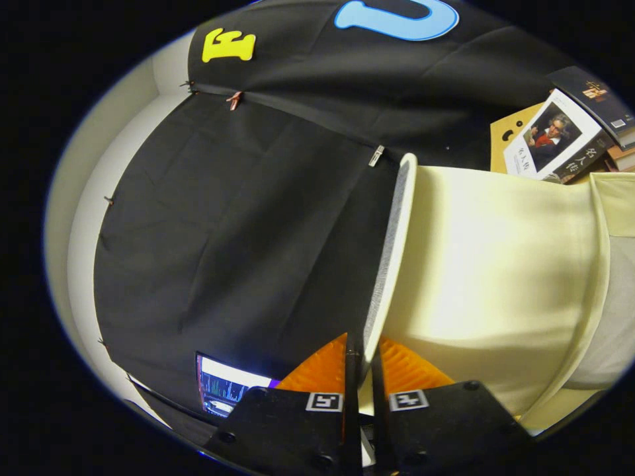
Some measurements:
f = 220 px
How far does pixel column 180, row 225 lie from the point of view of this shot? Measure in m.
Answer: 0.718 metres
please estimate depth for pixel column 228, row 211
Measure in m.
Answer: 0.743 metres
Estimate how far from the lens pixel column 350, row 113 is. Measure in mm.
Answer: 726 millimetres
